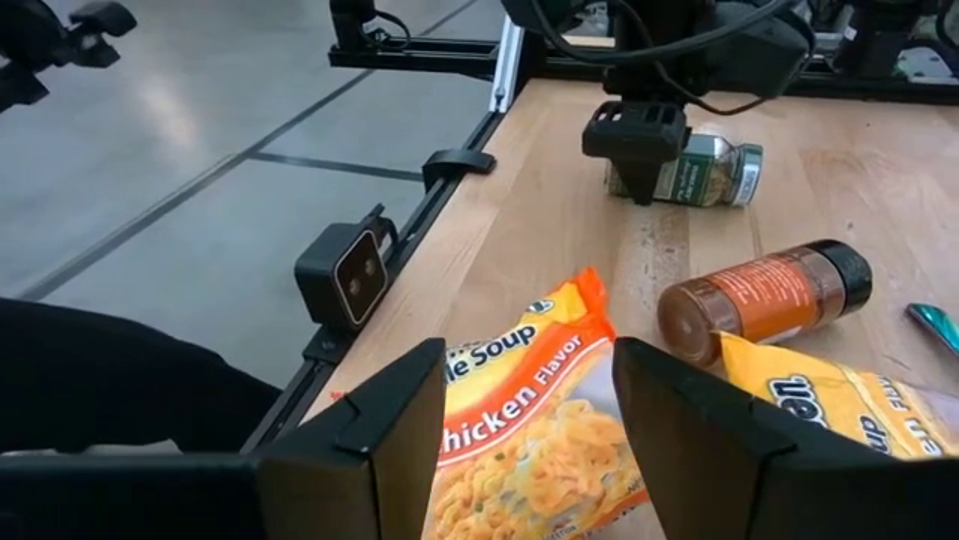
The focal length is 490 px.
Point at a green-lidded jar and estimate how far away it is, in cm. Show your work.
Position in the image: (711, 179)
Edge pixels: (703, 206), (715, 136)
Span in the image = √((715 − 703)² + (206 − 136)²) = 71 px
Real span ≈ 5.1 cm
Depth = focal length × real span ÷ span in the image = 490 × 5.1 ÷ 71 = 35.2 cm
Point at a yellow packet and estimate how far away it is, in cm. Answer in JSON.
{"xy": [890, 414], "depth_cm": 17.7}
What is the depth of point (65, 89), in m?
2.92
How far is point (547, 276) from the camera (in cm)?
31.6
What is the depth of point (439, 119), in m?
2.40
